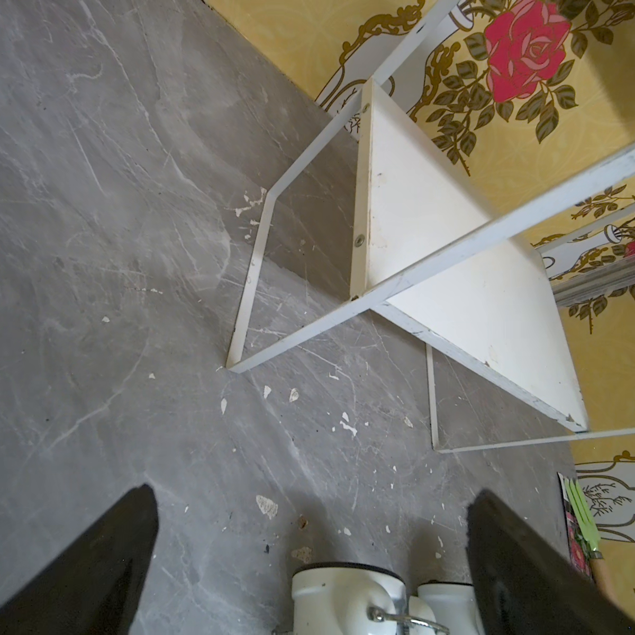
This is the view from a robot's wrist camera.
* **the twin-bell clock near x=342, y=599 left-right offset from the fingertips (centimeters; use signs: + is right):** 2.2
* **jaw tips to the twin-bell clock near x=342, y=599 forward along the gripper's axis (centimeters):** 5.3
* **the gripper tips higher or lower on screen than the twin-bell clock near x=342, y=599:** higher
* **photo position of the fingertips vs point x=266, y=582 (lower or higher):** higher
